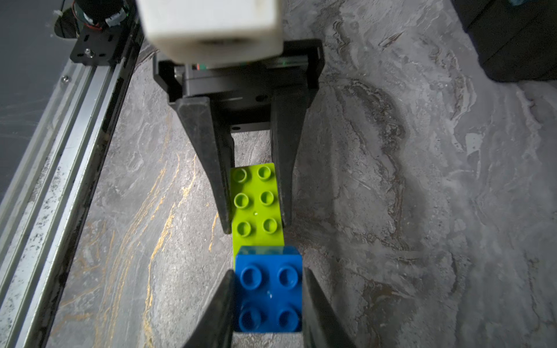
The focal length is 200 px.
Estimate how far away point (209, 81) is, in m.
0.108
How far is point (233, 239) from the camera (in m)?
0.125
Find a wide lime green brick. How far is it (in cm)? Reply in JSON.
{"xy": [254, 191], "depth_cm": 13.0}
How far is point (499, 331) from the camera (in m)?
0.192
